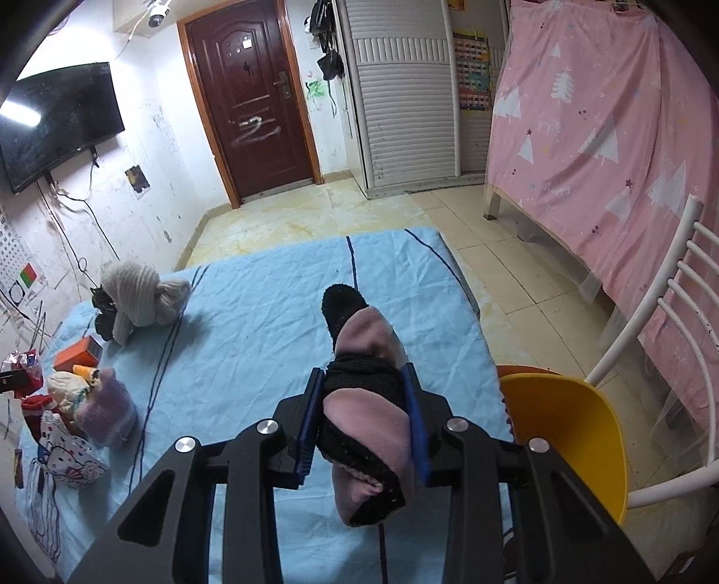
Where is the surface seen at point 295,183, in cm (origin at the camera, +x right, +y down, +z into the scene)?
(-62.2, -116.6, 237.2)

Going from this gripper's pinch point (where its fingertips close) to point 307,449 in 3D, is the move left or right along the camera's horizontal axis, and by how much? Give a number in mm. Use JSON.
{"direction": "left", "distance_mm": 17}

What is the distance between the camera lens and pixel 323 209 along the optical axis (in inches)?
77.91

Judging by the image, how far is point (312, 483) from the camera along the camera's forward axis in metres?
0.116

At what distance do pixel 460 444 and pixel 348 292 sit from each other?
3.28 inches

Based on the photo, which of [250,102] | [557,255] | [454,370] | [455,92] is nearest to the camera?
[454,370]

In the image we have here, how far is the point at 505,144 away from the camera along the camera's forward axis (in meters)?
1.181

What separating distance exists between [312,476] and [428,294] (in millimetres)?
140

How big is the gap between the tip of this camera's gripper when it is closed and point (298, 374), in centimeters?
5.3

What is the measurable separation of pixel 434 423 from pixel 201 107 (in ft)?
8.705

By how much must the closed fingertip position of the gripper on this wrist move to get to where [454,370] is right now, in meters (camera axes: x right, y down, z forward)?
(0.053, 0.001, 0.021)

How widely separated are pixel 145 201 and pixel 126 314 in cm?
177.6

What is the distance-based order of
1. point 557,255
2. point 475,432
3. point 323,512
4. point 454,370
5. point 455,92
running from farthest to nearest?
point 455,92 > point 557,255 > point 454,370 > point 323,512 > point 475,432

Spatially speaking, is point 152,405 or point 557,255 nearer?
point 152,405

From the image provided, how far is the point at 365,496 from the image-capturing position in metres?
0.070

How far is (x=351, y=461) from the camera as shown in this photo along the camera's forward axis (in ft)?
0.251

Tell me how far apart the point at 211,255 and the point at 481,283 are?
1.782 meters

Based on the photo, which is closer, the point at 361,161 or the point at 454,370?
the point at 454,370

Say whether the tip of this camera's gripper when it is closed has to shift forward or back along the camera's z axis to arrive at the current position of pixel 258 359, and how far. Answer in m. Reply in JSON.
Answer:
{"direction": "forward", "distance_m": 0.045}

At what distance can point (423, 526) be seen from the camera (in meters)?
0.094

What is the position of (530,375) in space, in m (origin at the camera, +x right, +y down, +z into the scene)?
(0.175, 0.072, 0.241)

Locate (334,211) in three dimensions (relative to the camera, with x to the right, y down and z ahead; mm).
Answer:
(-199, -693, 1931)

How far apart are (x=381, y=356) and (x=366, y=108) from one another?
75.43 inches

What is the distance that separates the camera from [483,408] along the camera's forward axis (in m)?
0.132

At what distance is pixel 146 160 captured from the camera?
50.26 inches

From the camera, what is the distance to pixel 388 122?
1.587 m

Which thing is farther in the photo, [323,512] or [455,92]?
[455,92]
